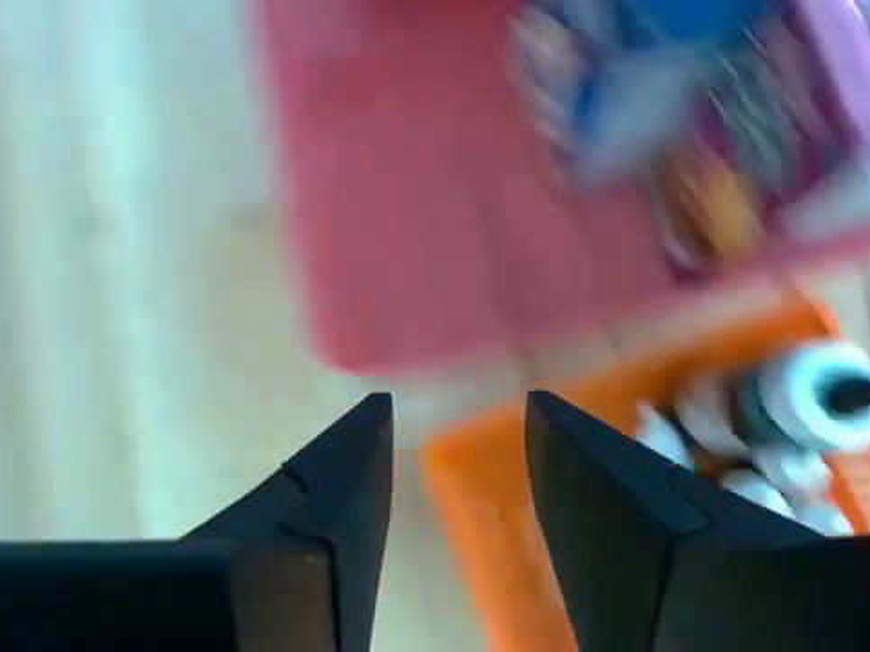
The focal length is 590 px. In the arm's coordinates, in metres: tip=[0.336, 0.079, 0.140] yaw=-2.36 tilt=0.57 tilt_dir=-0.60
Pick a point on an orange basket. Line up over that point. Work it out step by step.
Orange basket: pixel (473, 460)
Spot straight below the gripper: (480, 430)
Offset right in the image ≈ -0.003 m
Offset up in the image ≈ -0.011 m
Image right, in the arm's axes = (cos(yaw), sin(yaw)) = (cos(-2.36), sin(-2.36)) = (-0.710, -0.704)
Image up, in the arm's axes = (-sin(yaw), cos(yaw)) = (0.704, -0.710)
Move = offset right × image right + offset up × image up = -0.003 × (-0.710, -0.704) + (-0.011) × (0.704, -0.710) = (-0.006, 0.010) m
Goal = tip + move = (0.336, 0.079) + (-0.006, 0.010) = (0.330, 0.089) m
Distance to move = √((-0.006)² + 0.010²) = 0.012 m
Lined up to begin with (within 0.02 m)? 0.012 < 0.02, so yes
